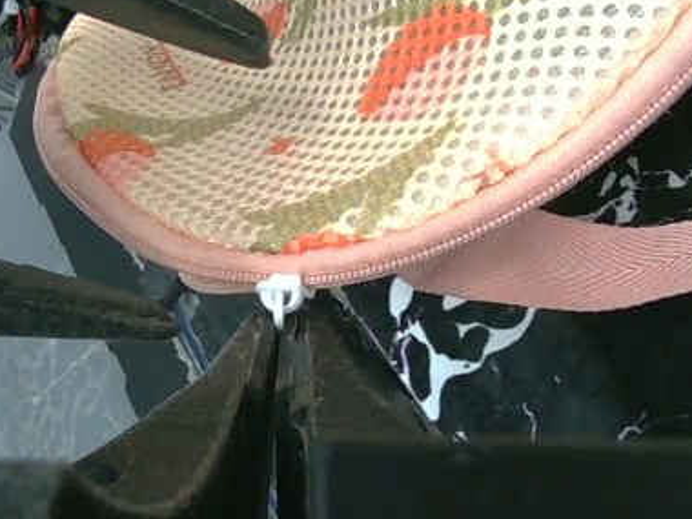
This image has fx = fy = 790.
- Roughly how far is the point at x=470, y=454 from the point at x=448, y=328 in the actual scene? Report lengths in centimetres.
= 19.1
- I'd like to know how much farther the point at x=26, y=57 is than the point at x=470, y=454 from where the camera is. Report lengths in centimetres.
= 38.9
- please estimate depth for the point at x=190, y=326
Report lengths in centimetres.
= 31.8
